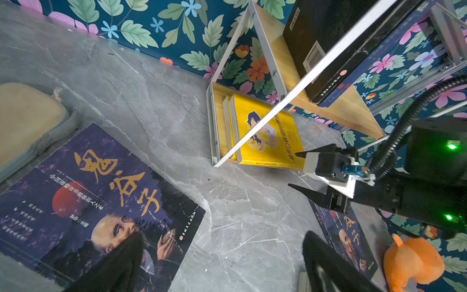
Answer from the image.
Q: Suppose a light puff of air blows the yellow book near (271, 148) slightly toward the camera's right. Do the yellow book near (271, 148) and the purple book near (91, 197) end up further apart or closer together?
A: further apart
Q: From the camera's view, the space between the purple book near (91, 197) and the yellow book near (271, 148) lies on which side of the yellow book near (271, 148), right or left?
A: left
